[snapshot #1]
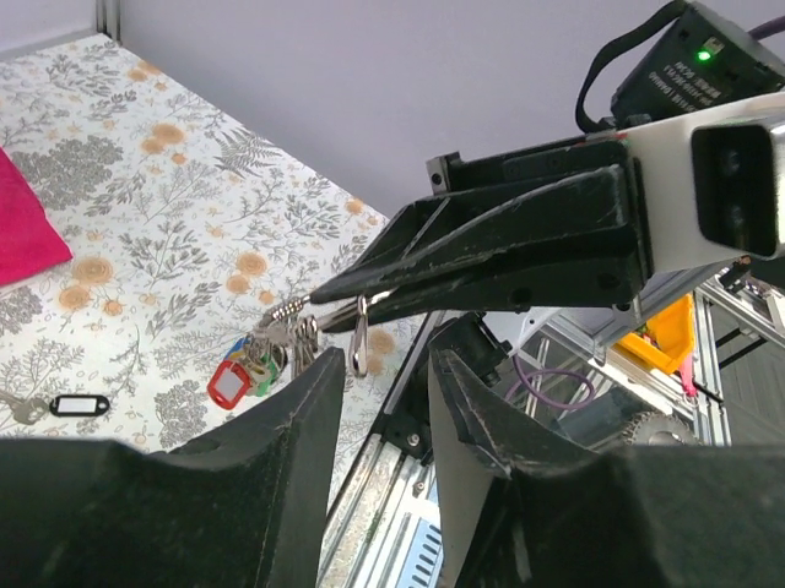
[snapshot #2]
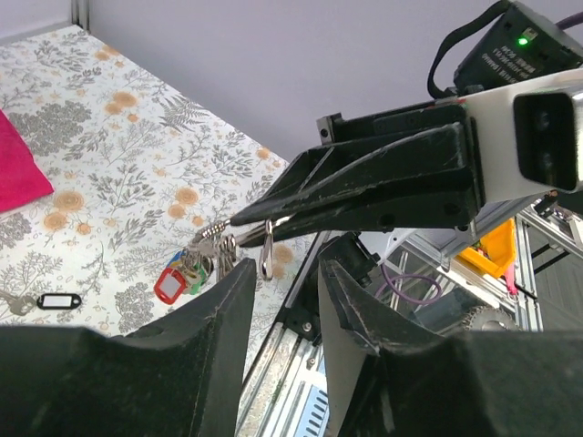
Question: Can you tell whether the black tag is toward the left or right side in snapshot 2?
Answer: Left.

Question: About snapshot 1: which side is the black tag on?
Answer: Left.

